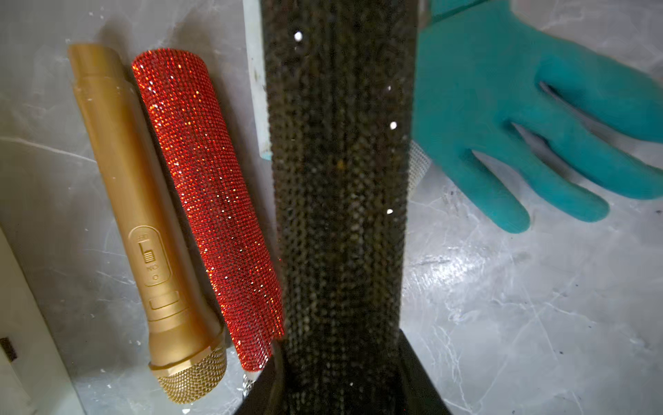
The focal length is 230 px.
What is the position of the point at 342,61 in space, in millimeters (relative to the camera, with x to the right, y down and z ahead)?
(1, -30, 51)

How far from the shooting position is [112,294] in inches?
8.62

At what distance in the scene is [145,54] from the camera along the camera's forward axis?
13.7 cm

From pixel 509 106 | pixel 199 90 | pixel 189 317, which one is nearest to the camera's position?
pixel 509 106

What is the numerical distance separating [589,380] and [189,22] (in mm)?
353

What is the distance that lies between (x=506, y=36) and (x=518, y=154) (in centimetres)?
5.5

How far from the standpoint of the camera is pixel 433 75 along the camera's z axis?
0.122 meters

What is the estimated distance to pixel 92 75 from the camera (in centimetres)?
15.0

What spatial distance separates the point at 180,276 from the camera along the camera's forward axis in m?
0.169

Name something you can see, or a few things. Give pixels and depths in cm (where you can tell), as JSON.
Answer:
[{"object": "black rhinestone microphone", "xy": [341, 180]}, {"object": "teal glove", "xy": [501, 107], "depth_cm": 12.1}]

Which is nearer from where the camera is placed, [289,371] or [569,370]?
[289,371]

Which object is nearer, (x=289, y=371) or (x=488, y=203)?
(x=289, y=371)

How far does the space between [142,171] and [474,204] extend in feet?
0.735

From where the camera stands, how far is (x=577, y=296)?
5.80 inches

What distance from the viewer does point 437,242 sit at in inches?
6.21

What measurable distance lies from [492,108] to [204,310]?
227 mm

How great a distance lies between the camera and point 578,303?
148 mm

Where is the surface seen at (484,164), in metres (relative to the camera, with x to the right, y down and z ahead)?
(0.090, -0.025, 0.143)
